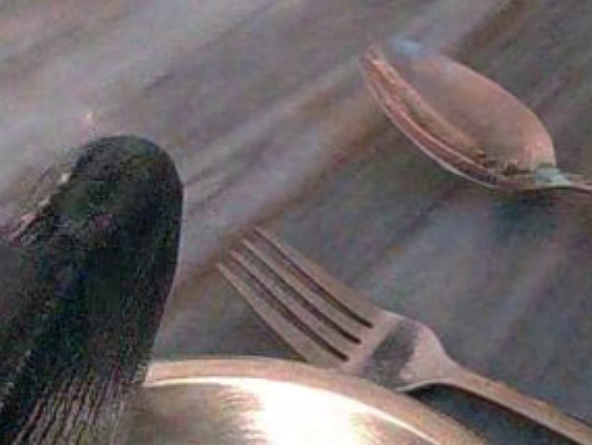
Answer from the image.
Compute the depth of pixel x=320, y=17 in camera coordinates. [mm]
~339 mm
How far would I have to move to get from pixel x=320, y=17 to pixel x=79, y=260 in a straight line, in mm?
~279 mm
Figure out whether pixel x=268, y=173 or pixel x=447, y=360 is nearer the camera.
Pixel x=447, y=360
